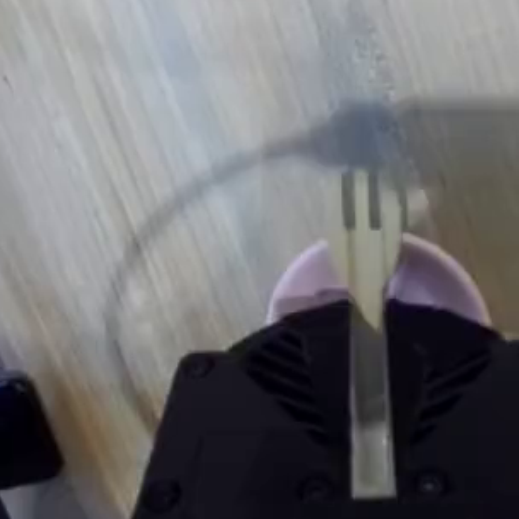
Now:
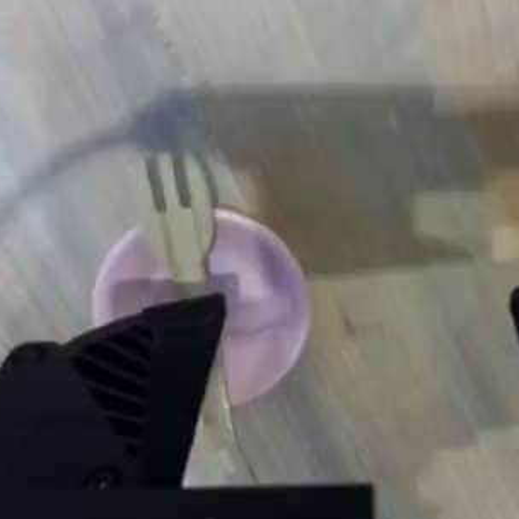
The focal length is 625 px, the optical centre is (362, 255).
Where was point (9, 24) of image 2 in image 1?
[231, 26]
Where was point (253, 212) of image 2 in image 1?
[440, 239]
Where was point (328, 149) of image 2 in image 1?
out of view
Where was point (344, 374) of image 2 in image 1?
hidden
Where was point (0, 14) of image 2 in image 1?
[225, 15]
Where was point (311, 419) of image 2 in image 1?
hidden
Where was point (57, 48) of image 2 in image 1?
[272, 52]
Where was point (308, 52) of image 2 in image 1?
out of view
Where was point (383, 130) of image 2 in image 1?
out of view
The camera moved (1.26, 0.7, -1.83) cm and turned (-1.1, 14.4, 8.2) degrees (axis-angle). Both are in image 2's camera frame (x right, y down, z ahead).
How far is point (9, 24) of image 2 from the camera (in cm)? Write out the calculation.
In image 1: (231, 26)
Lens distortion: small
Without the rotation = (231, 26) rotated by (1.1, -14.4, -8.2) degrees = (15, 24)
Shift in x = 15 - 9 = 6 px, too small to triangulate
Depth ≈ 21.4 cm
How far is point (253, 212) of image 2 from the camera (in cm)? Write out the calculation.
In image 1: (440, 239)
Lens distortion: small
Without the rotation = (440, 239) rotated by (1.1, -14.4, -8.2) degrees = (279, 227)
Shift in x = 279 - 253 = 26 px
Pixels from centre = 279 - 362 = -83 px
Depth = (focal length * move right - pixels from centre * move ahead) / shift = (625 * 1.26 - (-83) * (-1.83)) / 26 = (787.5 - 151.89) / 26 = 635.61 / 26 = 24.4 cm
